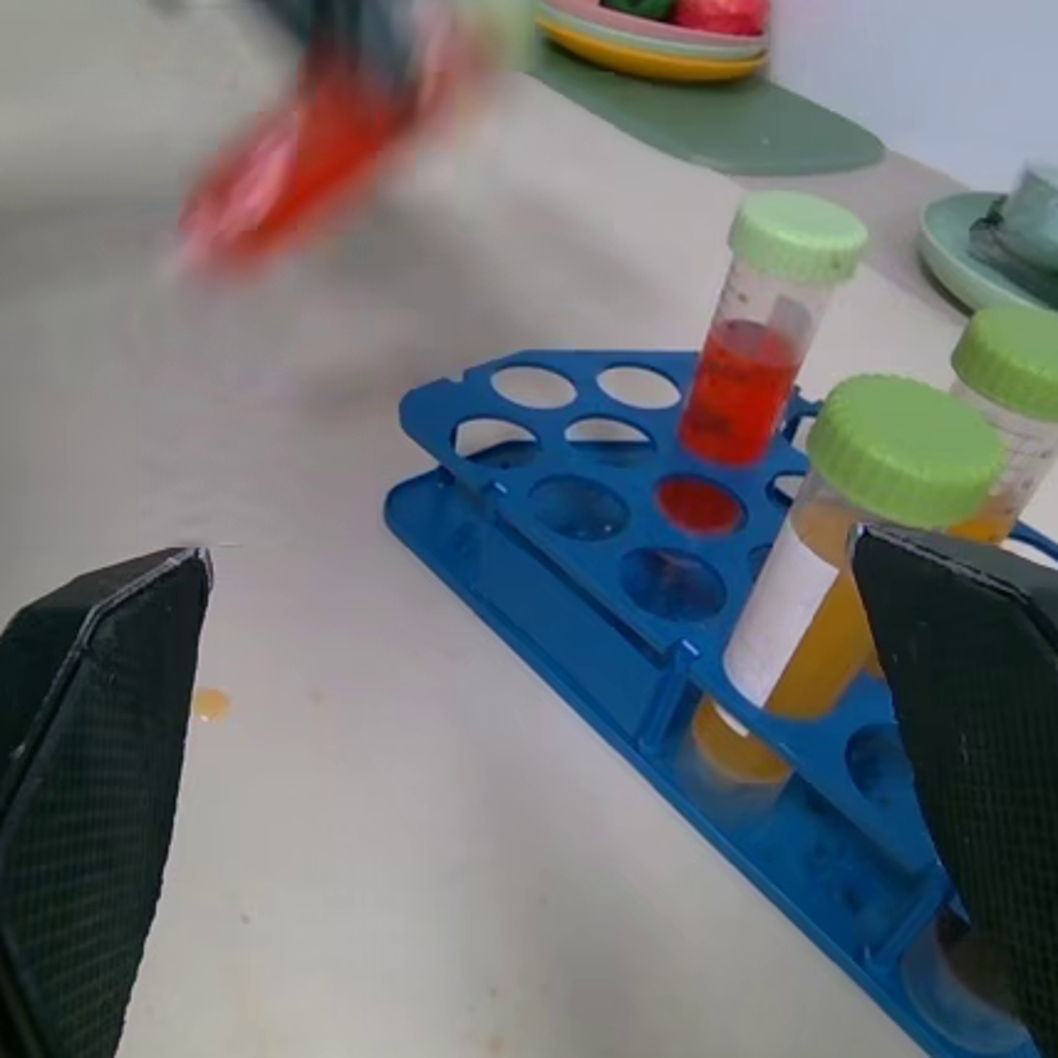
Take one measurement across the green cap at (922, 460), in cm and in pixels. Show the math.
Actual size ≈ 3.2 cm
Endpoints: (824, 411), (988, 493)
Size in pixels = √((988 − 824)² + (493 − 411)²) = 183 px
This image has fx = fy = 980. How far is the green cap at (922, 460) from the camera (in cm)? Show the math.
Depth = focal length × actual size / size in pixels = 980 × 3.2 / 183 = 17.1 cm
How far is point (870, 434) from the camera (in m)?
0.182
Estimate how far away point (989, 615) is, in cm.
7.7
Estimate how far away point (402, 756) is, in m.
0.254
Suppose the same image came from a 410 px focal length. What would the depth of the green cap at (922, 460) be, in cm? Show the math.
Depth = focal length × actual size / size in pixels = 410 × 3.2 / 183 = 7.2 cm
